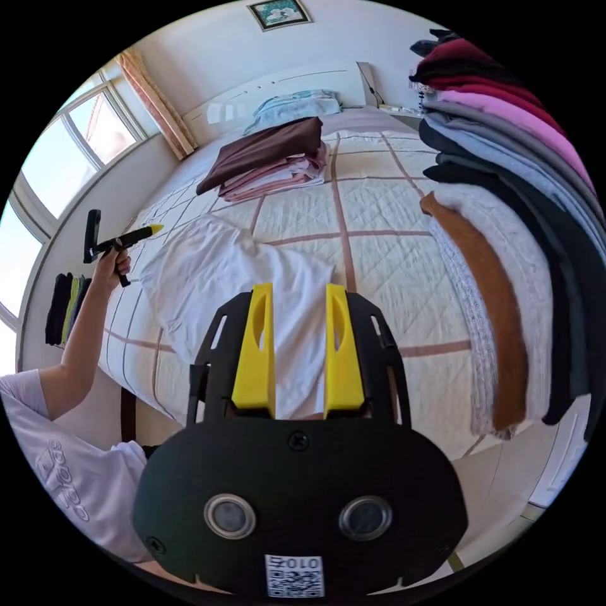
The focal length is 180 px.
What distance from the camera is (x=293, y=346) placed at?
224mm

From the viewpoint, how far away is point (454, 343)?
17.2 cm

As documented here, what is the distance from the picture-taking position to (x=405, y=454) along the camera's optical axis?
1.53 inches

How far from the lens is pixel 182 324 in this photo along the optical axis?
28.7 centimetres

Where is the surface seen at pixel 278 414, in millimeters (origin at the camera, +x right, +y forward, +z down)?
(-33, 203, 133)

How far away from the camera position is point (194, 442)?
41 millimetres

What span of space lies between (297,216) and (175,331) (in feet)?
1.081

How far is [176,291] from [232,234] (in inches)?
6.92

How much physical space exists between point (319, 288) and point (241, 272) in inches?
5.80

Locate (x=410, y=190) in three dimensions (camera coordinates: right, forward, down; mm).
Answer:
(234, 292, -260)

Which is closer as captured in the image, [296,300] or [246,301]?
[246,301]

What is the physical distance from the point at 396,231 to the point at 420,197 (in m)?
0.135

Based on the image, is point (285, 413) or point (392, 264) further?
point (392, 264)

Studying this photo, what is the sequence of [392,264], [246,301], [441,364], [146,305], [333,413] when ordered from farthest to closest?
1. [146,305]
2. [392,264]
3. [441,364]
4. [246,301]
5. [333,413]

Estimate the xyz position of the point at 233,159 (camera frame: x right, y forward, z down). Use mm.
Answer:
(-176, 329, -379)

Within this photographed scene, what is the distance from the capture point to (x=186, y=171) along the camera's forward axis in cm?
92.0

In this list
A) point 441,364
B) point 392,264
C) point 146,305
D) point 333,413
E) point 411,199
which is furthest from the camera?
point 146,305

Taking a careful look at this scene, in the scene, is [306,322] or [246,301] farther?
[306,322]

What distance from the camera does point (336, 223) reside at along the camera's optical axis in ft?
0.971

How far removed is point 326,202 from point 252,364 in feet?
1.186

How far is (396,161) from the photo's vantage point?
34.7 centimetres

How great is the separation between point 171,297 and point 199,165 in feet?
3.974

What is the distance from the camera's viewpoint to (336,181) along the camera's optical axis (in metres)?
0.355
